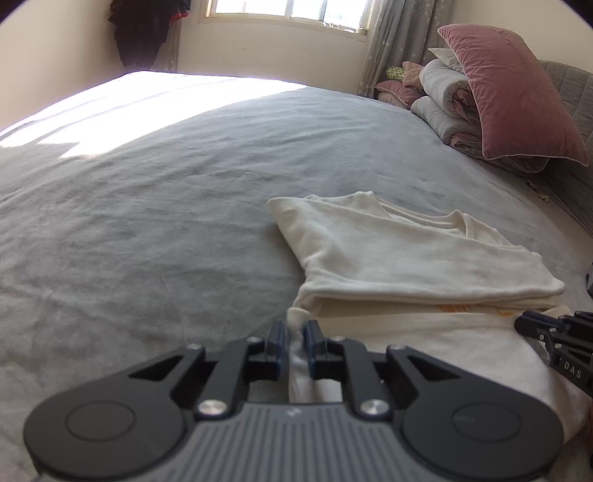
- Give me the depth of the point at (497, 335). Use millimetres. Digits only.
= 192
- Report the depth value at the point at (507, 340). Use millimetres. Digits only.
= 188
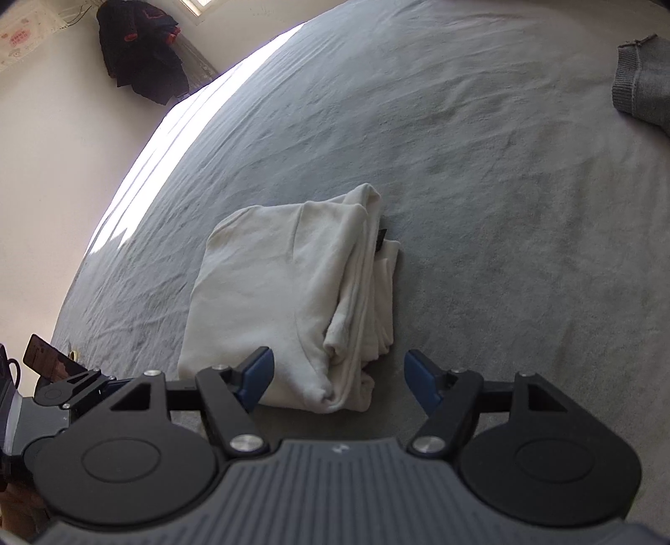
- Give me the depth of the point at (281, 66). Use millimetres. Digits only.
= 704
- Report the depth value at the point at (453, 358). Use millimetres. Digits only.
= 169
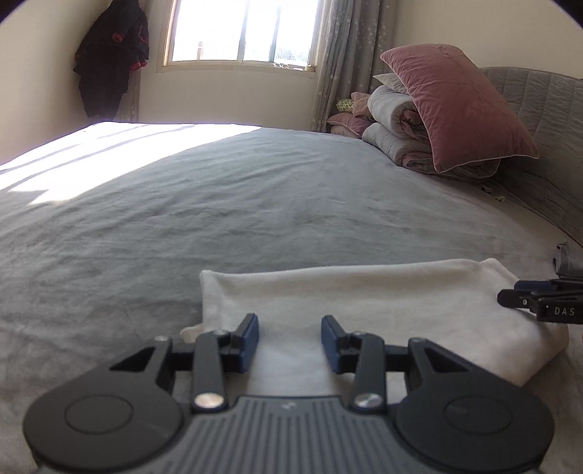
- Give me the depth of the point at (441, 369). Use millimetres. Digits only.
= 78
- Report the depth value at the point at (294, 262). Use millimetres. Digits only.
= 266
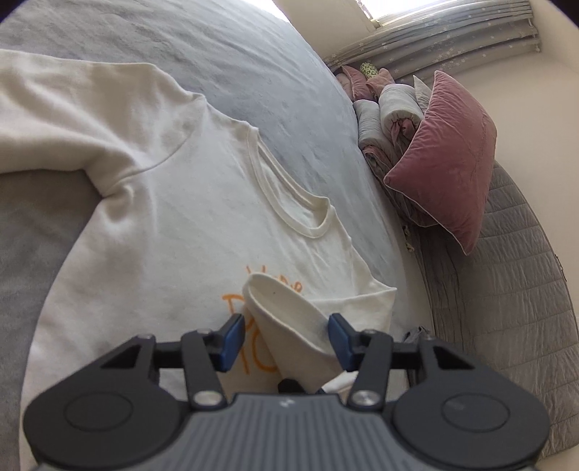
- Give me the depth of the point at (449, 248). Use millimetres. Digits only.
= 997
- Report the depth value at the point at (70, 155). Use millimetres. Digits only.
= 100
